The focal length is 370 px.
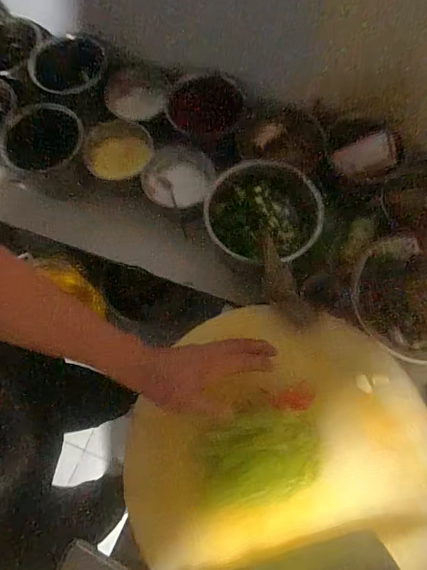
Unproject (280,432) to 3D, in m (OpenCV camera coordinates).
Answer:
(0.080, 0.178, 0.449)

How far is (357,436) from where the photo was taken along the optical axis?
19.20 inches

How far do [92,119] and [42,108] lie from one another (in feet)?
0.30

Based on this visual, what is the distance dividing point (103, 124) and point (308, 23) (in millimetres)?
368

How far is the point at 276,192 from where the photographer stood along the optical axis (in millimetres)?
585

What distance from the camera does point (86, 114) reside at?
2.158 feet

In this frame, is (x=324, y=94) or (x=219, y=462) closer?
(x=219, y=462)

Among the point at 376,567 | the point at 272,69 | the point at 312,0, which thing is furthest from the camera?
the point at 272,69

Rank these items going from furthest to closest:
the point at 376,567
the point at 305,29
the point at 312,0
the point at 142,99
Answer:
the point at 142,99
the point at 305,29
the point at 312,0
the point at 376,567

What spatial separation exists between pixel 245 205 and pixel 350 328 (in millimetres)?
246

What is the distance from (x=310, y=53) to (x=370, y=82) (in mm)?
112

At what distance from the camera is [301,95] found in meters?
0.60

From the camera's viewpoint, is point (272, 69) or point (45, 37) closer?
point (272, 69)

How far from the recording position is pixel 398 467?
468 millimetres

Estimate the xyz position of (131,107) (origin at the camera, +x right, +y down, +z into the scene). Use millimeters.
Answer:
(-138, -301, 632)

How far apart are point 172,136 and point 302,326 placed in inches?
15.60

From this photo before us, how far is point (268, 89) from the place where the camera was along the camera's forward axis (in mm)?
591

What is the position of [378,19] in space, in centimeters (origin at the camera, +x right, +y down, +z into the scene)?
(21.0, -33.9, 47.6)

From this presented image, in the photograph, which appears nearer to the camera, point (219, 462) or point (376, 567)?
point (376, 567)

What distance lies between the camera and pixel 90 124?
0.67 meters

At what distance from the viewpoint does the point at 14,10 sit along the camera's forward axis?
0.68 m

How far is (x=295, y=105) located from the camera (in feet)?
2.02

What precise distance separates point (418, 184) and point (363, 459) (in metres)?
0.43
